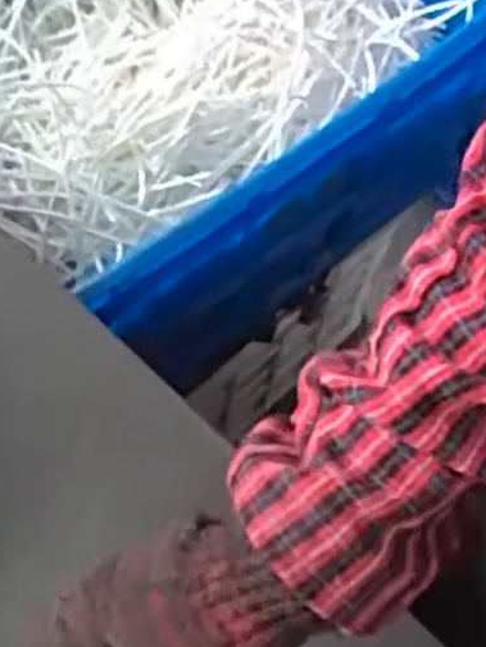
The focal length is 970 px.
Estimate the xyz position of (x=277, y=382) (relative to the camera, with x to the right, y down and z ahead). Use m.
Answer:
(0.045, 0.076, 1.298)

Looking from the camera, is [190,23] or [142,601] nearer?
[142,601]

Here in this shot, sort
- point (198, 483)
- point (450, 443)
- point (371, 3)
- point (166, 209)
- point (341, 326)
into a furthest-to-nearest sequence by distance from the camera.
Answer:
point (341, 326) > point (371, 3) > point (166, 209) > point (198, 483) > point (450, 443)

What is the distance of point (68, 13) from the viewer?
0.878 meters

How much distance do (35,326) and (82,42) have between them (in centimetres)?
38.0

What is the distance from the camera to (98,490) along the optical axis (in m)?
0.572

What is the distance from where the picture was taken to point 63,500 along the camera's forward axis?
0.567m

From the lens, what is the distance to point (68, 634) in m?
0.401

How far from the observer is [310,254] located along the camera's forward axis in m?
1.013

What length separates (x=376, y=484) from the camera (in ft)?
1.250

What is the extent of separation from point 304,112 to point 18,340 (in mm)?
408

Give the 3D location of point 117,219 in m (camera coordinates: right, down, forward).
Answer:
(-0.104, -0.086, 0.797)

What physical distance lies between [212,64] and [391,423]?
565 mm

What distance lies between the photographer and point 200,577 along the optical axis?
396 mm

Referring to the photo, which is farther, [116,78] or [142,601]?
[116,78]

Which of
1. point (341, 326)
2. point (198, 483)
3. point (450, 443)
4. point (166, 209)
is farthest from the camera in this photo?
point (341, 326)

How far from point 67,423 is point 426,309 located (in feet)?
0.878

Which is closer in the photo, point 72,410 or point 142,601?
point 142,601

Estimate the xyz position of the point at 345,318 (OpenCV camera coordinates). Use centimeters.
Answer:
(14.3, -0.9, 138.0)

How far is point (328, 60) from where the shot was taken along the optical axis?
2.802ft

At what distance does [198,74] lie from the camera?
86.0 centimetres

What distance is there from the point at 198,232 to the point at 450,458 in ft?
1.329

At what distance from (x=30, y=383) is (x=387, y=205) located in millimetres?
593
